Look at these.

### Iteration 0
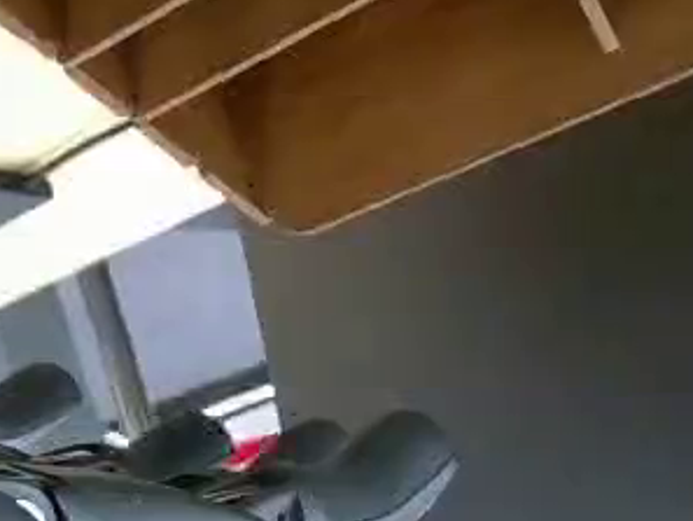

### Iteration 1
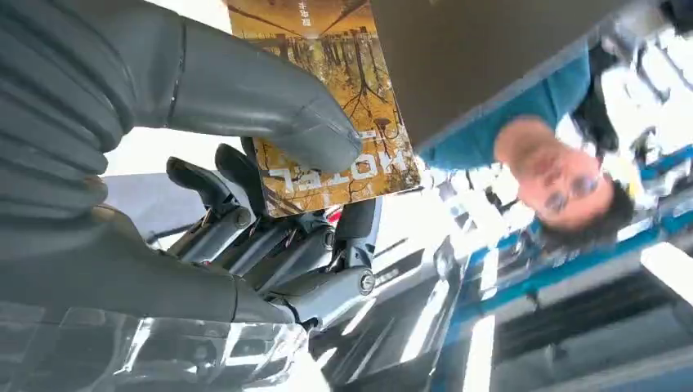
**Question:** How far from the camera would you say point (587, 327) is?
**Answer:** 300.3 cm

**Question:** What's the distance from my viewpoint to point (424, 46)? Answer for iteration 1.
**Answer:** 32.8 cm

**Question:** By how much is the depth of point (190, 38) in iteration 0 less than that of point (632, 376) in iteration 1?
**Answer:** 180.3 cm

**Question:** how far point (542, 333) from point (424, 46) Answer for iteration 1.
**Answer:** 361.3 cm

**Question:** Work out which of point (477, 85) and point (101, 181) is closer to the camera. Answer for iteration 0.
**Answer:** point (477, 85)

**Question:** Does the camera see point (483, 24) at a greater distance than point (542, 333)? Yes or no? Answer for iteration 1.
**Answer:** no

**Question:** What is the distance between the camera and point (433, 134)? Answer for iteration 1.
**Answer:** 31.9 cm

